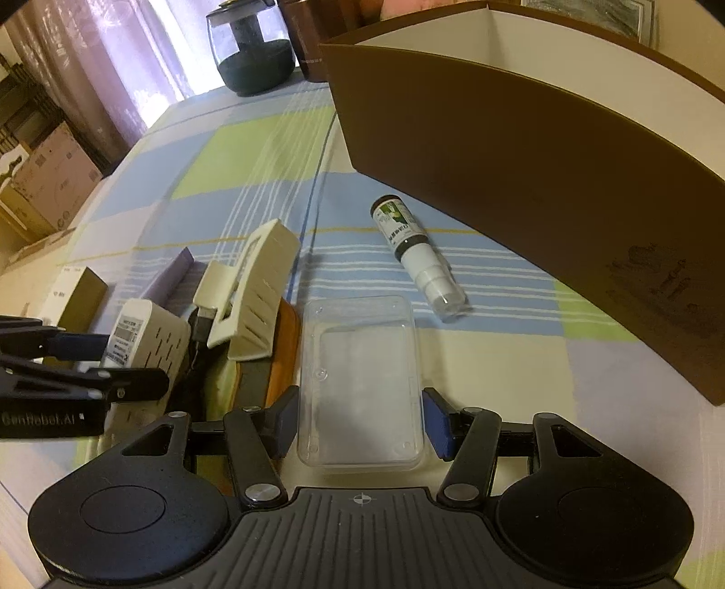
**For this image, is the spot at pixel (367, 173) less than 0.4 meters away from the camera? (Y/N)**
Y.

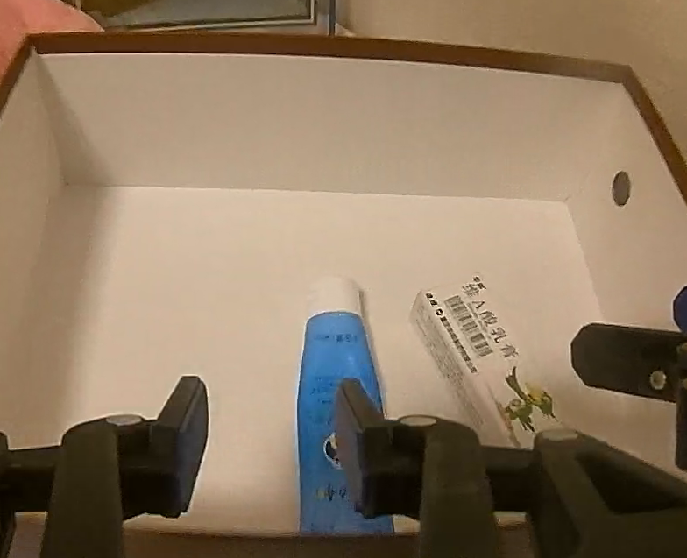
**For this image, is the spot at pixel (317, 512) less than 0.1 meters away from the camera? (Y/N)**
N.

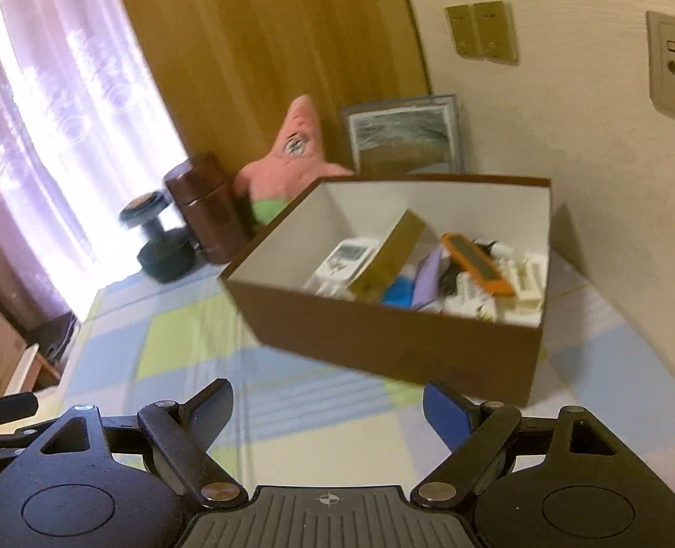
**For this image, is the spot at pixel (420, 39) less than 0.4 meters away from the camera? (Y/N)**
N.

